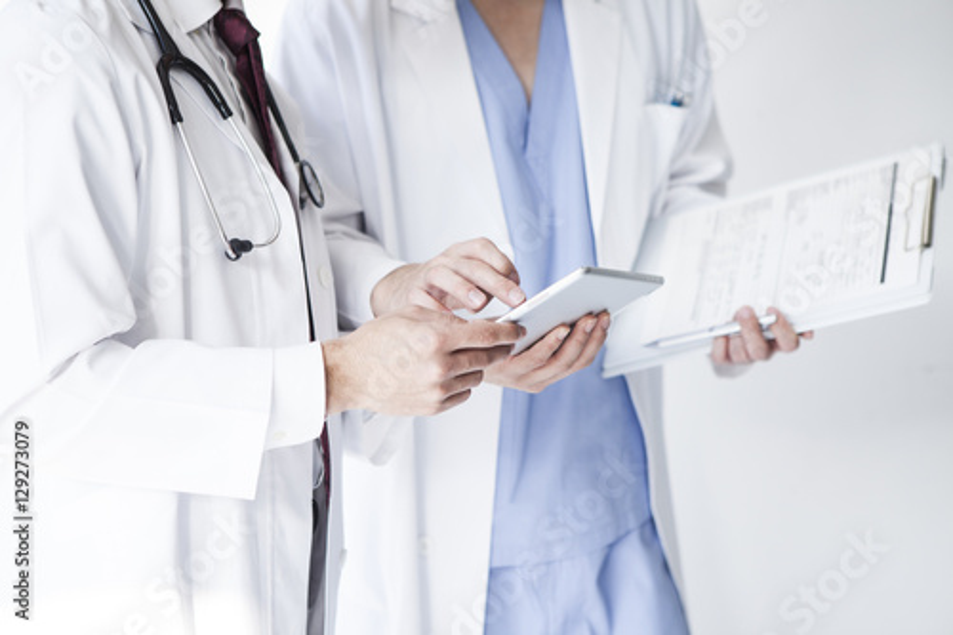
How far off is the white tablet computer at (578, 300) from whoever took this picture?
Close to 1.156 metres.

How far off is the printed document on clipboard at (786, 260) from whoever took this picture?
Close to 1.402 metres.

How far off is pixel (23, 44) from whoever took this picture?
Close to 1.017 metres.

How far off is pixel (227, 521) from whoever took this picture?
Close to 1.112 metres.

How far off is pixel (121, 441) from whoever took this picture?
Close to 1.046 metres.

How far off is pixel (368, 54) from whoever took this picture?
Close to 1.451 metres.

